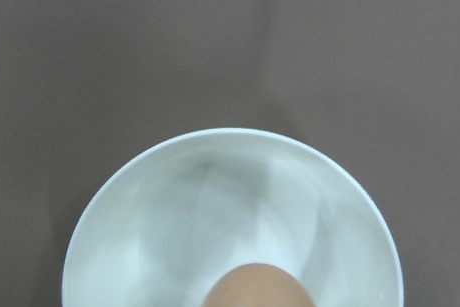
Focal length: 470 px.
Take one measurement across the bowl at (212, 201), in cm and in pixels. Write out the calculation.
Real span ~ 10.8 cm
Edge pixels: (74, 232), (389, 232)
Apparent span = 389 - 74 = 315 px
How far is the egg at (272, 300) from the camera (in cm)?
15.2
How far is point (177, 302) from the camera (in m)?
0.208
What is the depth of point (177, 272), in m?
0.208
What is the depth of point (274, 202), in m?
0.207
